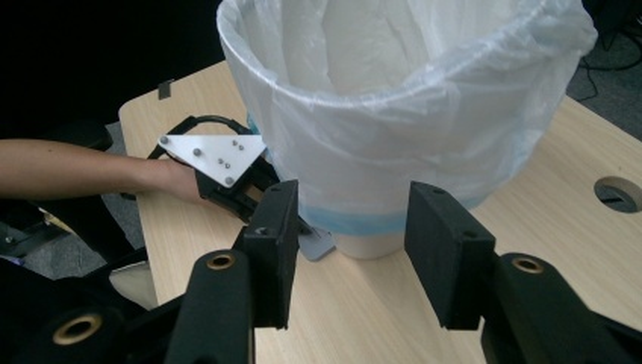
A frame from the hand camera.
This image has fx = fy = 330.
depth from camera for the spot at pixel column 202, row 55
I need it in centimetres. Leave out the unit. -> 123.7
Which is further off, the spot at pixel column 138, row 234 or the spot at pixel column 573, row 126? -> spot at pixel column 138, row 234
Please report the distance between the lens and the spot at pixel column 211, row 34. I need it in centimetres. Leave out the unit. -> 119.2
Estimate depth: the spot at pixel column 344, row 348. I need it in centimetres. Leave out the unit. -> 31.9
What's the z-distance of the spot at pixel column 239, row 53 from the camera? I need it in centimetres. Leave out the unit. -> 19.8
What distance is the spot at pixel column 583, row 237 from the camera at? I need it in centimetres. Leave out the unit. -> 34.7
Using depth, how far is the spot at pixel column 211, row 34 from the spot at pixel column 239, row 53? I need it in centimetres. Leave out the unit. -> 115.2
